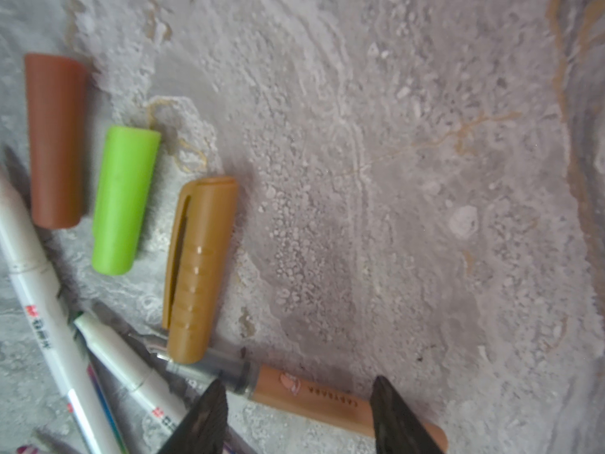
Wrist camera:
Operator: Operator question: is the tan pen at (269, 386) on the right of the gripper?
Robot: No.
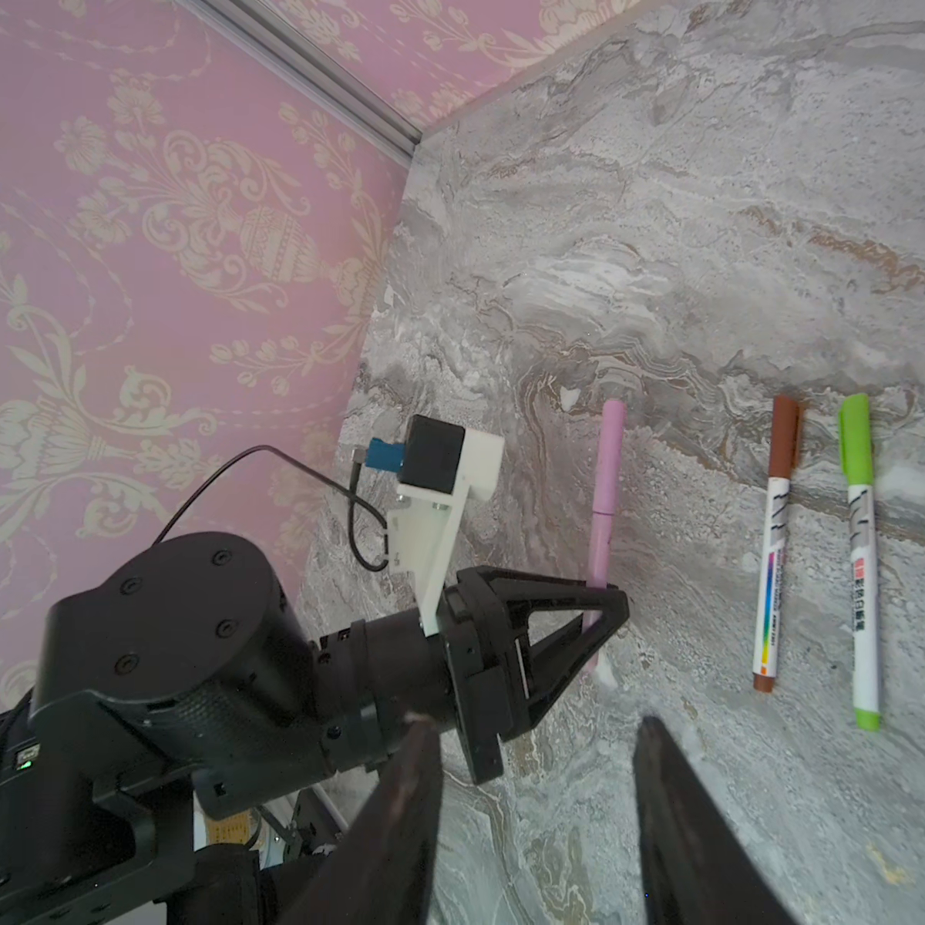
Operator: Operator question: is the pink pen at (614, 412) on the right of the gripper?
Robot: Yes.
